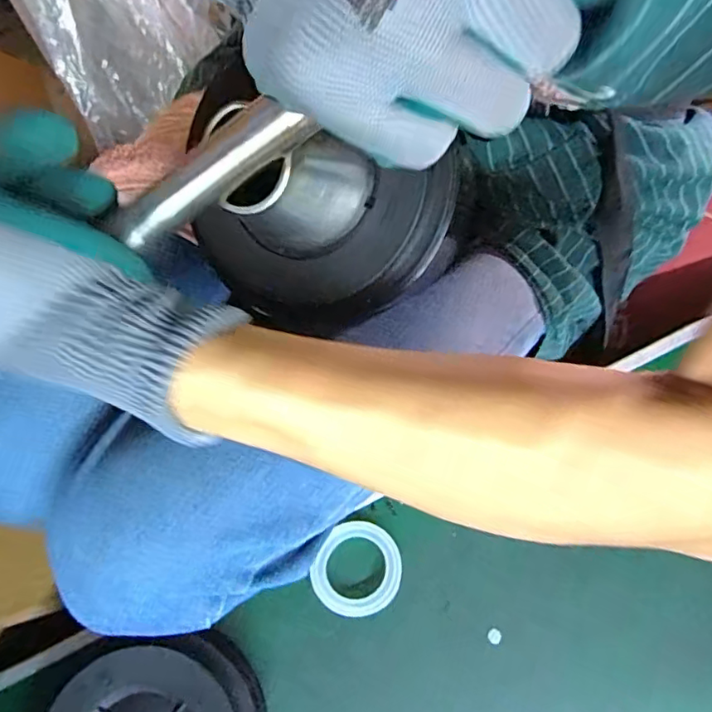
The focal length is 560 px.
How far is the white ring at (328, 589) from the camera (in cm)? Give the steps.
Opposite edges: (355, 520), (355, 618)
True size ≈ 6.3 cm
Size in pixels = 618 − 520 = 98 px
Distance from the camera = focal length × true size / size in pixels = 560 × 6.3 / 98 = 36.0 cm
